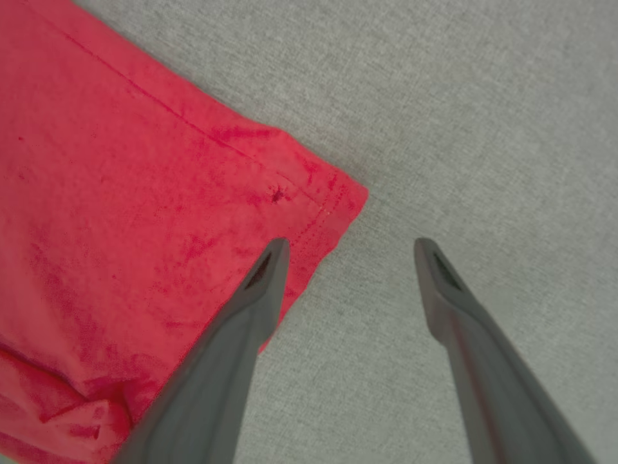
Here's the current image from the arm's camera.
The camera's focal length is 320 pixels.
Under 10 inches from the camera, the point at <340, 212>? yes
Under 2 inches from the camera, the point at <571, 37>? no
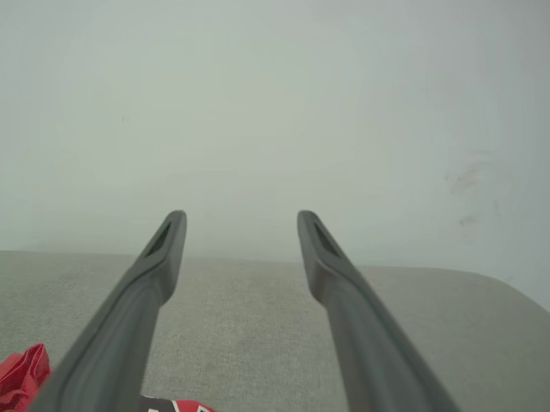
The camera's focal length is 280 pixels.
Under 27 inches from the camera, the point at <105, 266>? yes
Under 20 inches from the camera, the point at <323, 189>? no
